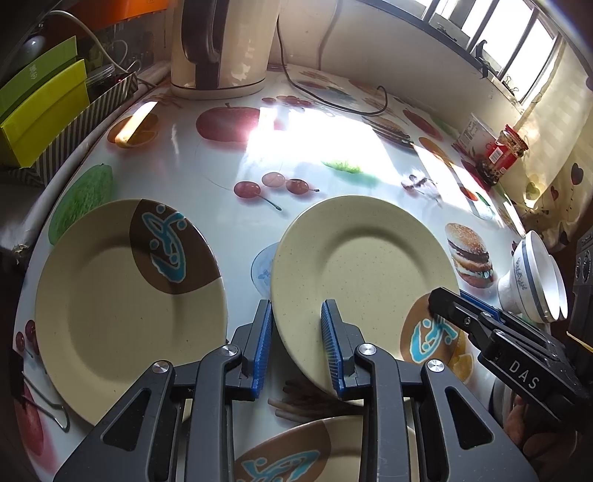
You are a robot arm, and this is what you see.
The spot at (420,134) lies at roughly 33 centimeters from the camera.
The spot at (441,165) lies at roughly 29 centimeters from the camera.
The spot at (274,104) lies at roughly 25 centimeters from the camera.
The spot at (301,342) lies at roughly 11 centimeters from the camera.
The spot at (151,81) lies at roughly 27 centimeters from the camera.
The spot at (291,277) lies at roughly 13 centimeters from the camera.
